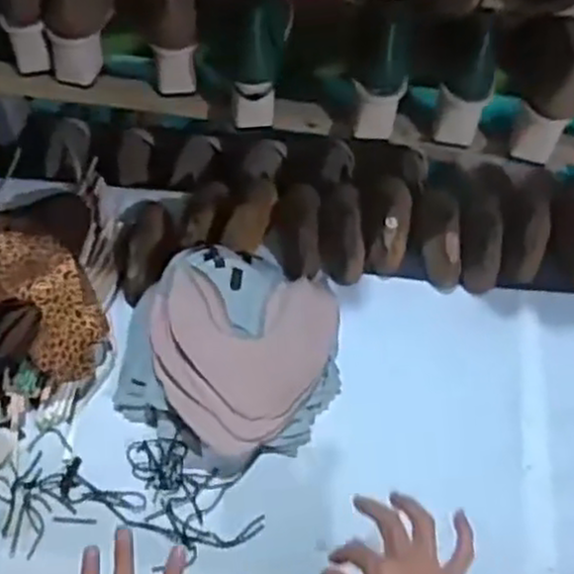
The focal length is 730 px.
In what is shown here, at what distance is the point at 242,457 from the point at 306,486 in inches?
2.84

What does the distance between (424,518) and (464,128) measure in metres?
0.427

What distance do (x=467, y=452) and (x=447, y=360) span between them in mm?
105

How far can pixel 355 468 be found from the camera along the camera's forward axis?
76.1 centimetres

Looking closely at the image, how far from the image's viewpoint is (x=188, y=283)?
0.791 m

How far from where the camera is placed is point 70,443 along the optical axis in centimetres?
75.4

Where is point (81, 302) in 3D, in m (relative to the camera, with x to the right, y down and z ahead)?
(-0.224, 0.018, 0.781)

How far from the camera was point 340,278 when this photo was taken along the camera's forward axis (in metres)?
0.869

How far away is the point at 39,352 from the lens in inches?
28.79

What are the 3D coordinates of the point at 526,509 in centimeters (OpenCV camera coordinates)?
(24.1, 22.7, 74.1)

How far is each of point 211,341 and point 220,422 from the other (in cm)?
8.7

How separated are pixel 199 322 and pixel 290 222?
18.6cm

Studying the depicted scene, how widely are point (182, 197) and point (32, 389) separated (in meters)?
0.317

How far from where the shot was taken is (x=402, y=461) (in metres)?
0.768

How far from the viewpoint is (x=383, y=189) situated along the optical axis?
36.75 inches

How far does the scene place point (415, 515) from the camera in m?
0.621

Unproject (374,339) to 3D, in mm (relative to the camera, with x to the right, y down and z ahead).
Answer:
(97, 62, 830)

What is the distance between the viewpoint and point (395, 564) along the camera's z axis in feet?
1.848
